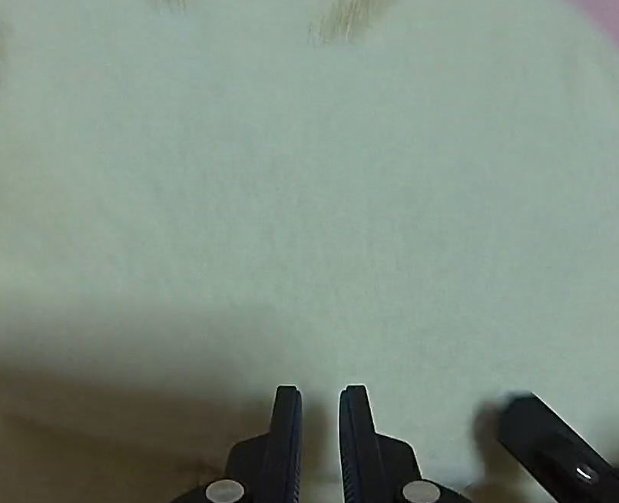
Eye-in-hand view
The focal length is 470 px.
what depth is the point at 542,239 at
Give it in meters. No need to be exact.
0.22 meters
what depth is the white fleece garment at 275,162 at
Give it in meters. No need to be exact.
0.19 meters
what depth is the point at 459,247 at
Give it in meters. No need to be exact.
0.21 meters
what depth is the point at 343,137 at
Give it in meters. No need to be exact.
0.20 meters
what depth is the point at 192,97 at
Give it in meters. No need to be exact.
0.19 meters
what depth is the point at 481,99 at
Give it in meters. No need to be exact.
0.23 meters
